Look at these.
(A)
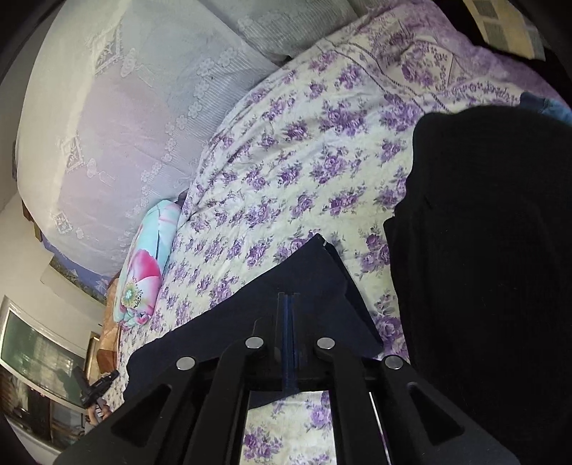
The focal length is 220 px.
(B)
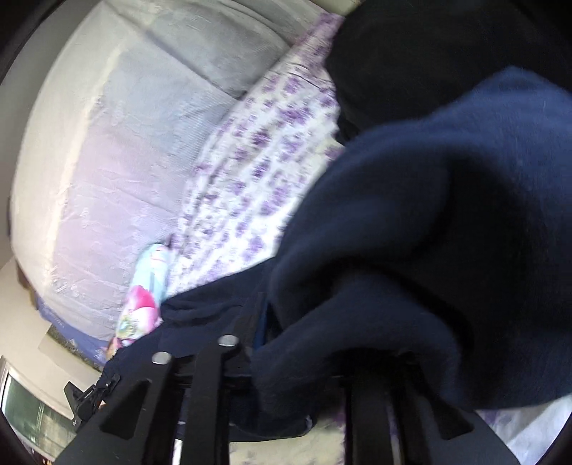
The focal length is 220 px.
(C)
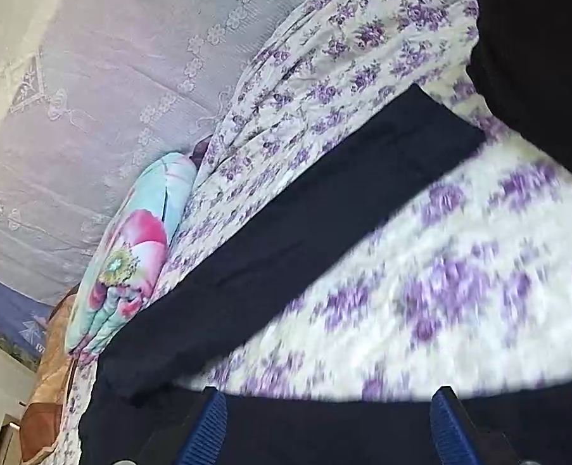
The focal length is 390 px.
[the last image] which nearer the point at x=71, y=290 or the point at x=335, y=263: The point at x=335, y=263
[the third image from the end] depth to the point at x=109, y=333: 70 centimetres
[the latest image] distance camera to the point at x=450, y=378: 17 centimetres
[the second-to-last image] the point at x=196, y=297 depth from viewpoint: 26 centimetres
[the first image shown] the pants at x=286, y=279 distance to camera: 25 centimetres
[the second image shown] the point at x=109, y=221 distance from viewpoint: 65 centimetres
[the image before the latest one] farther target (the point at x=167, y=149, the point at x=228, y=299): The point at x=167, y=149
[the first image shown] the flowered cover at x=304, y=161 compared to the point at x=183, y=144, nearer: The flowered cover at x=304, y=161
